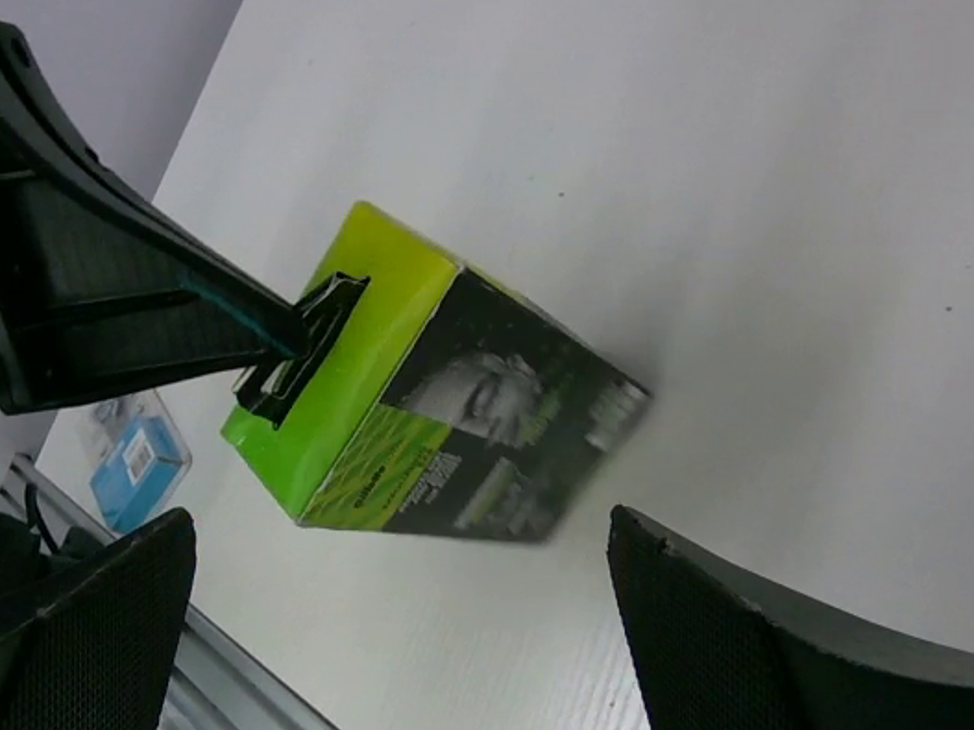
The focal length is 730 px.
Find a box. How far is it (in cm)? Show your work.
Position in the image: (457, 414)
Edges: (363, 529), (508, 291)
Apparent span = √((508 − 363)² + (529 − 291)²) = 279 px
Actual span ≈ 9.5 cm
Distance from the camera = focal length × actual span ÷ apparent span = 730 × 9.5 ÷ 279 = 24.9 cm
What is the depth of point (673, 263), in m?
0.373
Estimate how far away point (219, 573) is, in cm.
53.0
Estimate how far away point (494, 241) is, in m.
0.457
